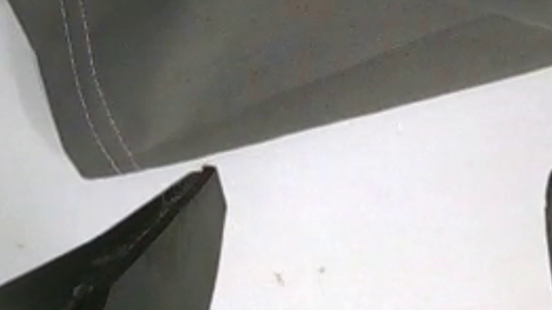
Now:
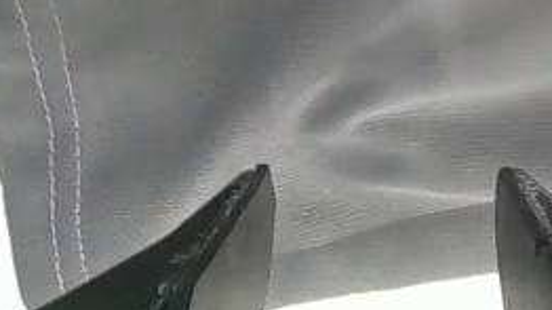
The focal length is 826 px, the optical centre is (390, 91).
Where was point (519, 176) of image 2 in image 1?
on the gripper
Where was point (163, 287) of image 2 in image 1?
on the gripper
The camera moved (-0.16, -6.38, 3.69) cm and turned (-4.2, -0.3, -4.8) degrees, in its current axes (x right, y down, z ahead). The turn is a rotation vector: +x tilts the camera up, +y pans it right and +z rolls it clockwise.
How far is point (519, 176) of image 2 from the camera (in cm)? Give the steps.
Match in image 1: it moves with the camera, so can't triangulate
Depth ~ 14.5 cm
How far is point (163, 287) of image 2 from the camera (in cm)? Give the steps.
Match in image 1: it moves with the camera, so can't triangulate
Depth ~ 9.2 cm
